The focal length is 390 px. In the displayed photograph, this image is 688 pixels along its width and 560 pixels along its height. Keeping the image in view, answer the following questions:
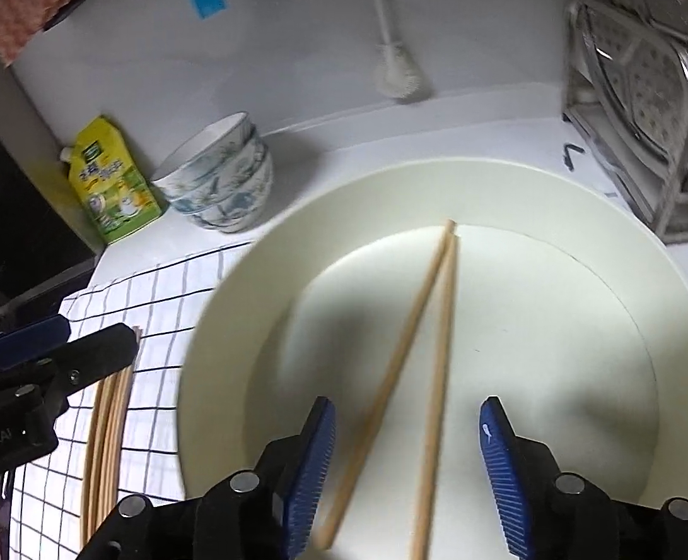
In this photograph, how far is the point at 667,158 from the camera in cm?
20.2

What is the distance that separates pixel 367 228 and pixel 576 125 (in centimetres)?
27.5

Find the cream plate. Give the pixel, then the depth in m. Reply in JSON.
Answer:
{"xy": [683, 345], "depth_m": 0.141}

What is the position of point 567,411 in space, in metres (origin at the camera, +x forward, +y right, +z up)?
(0.179, 0.121, -0.071)

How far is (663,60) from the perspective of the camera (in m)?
0.17

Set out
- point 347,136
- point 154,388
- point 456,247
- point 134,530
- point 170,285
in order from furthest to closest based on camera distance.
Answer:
point 347,136 → point 170,285 → point 154,388 → point 456,247 → point 134,530

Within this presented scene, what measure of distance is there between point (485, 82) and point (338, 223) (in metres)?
0.26

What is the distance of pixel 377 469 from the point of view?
0.644ft

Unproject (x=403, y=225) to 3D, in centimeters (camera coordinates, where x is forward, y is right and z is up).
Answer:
(28.8, 4.4, 4.1)

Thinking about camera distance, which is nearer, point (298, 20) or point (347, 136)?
point (298, 20)

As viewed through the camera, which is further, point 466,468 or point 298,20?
point 298,20

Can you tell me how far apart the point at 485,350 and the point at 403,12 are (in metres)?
0.33

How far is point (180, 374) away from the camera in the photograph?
0.675 feet

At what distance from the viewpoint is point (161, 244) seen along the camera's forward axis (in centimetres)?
46.5

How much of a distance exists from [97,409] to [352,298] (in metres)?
0.29

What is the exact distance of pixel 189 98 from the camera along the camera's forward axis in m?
0.41

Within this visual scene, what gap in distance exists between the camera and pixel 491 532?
6.08 inches

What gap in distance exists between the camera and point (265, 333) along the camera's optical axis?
274 millimetres
